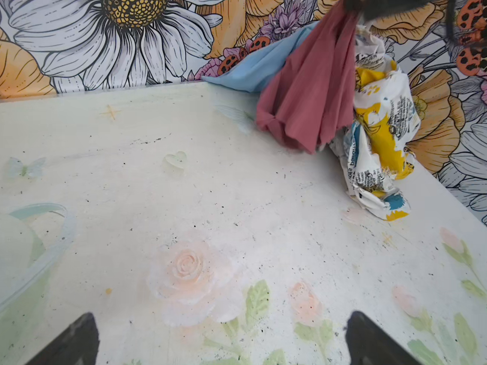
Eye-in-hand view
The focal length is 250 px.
### Which vertical adjustment, up or down in the camera picture, aims the jaws straight at the red cloth @ column 306, row 98?
Shift up, then it points at the red cloth @ column 306, row 98.

### Tell me how much farther the gripper must advance to line up with the red cloth @ column 306, row 98. [m]
0.354 m or so.

### State the lateral offset of the red cloth @ column 306, row 98 with respect to the gripper tips. [m]
0.136 m to the right to line up with the red cloth @ column 306, row 98.

